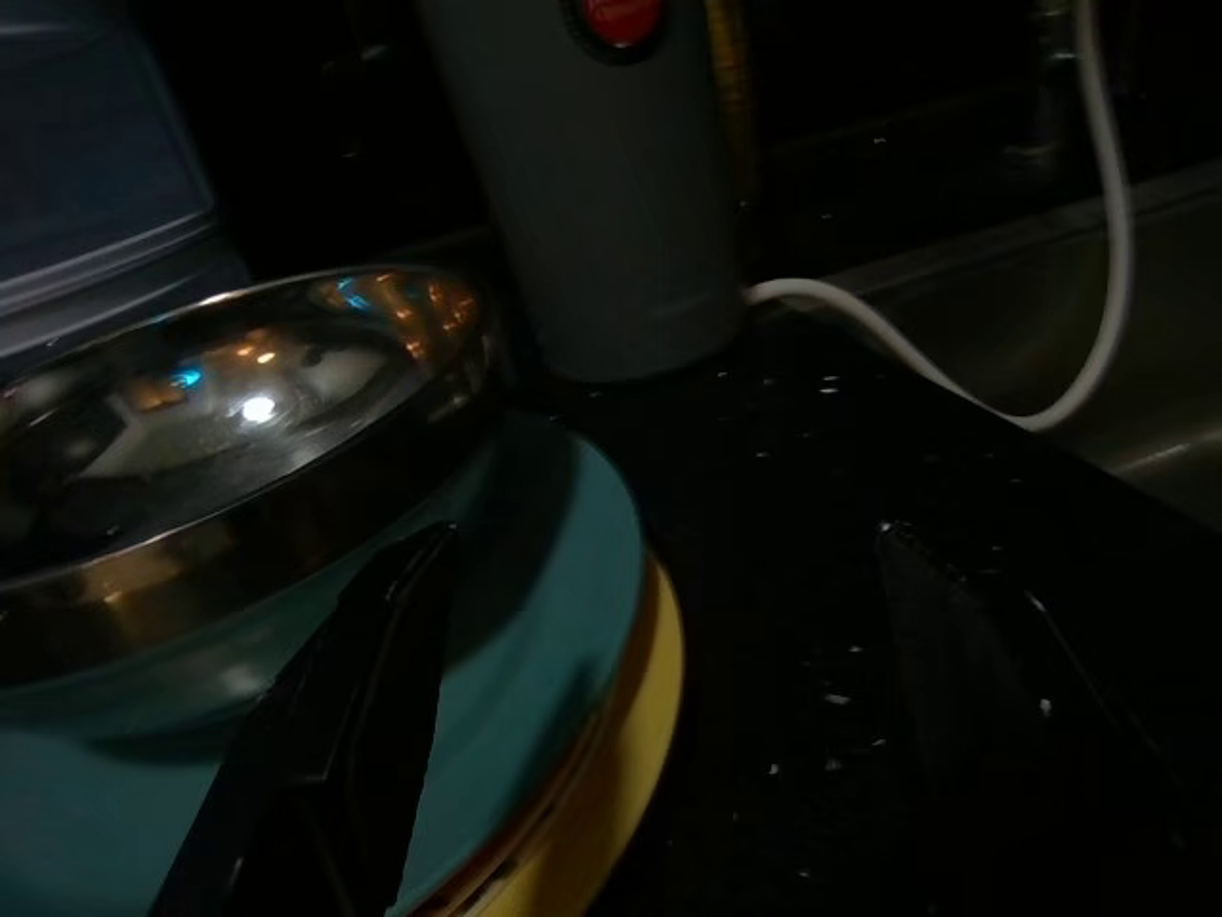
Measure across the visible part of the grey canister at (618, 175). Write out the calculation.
Physical span ~ 10.7 cm
Opposite edges: (489, 195), (721, 160)
Apparent span = sqrt((721 - 489)**2 + (195 - 160)**2) = 235 px
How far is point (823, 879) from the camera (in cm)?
14.5
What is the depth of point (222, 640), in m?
0.154
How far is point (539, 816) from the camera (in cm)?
14.6
